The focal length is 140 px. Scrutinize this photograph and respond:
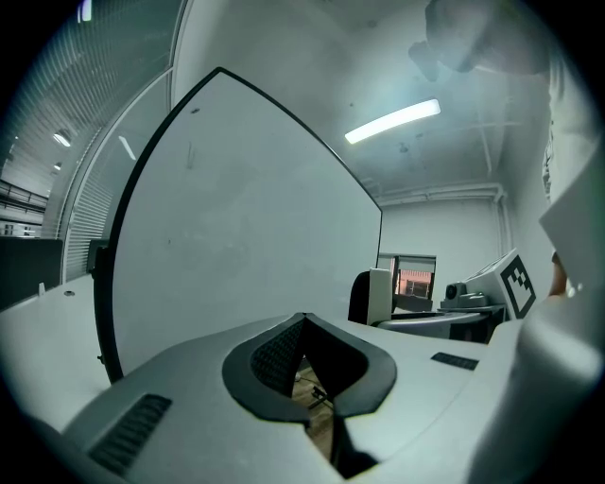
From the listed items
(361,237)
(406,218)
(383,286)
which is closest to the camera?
(383,286)

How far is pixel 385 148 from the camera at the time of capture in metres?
1.882

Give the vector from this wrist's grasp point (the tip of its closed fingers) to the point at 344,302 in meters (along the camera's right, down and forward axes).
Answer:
(0.196, 0.243, 0.547)

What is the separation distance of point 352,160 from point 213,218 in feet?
9.387

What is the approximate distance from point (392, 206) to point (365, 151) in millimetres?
1321

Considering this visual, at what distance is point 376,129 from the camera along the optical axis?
1.312 m

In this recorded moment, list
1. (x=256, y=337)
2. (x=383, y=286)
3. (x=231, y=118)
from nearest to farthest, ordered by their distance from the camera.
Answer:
(x=256, y=337) → (x=383, y=286) → (x=231, y=118)

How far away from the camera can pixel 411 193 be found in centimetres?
230.2

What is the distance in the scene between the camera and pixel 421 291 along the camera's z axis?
6.964ft

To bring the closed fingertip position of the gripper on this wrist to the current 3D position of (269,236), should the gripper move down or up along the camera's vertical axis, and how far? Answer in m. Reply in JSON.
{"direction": "up", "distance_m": 0.070}

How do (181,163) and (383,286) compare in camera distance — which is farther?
(181,163)

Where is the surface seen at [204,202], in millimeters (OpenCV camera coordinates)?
(-213, -87, 268)

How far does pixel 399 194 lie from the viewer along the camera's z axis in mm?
2507

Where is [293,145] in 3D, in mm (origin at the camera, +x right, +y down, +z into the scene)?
(-32, -328, 424)

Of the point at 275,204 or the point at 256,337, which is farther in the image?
the point at 275,204

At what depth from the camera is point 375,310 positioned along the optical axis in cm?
10.8

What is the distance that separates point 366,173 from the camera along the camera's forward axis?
2530 millimetres

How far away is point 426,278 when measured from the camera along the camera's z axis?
6.875 ft

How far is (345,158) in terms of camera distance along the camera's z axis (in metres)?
2.465

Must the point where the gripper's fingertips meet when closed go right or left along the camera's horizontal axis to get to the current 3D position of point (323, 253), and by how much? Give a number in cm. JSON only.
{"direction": "right", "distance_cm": 7.0}

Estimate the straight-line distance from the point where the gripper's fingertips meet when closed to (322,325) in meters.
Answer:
0.019

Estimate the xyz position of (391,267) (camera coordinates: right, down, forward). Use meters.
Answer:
(1.795, 0.493, 2.602)

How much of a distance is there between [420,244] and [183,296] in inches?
124.40

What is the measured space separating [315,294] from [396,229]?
2.855 m

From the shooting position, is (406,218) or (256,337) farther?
(406,218)

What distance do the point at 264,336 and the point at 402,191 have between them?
10.857 feet

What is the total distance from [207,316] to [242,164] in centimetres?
37.7
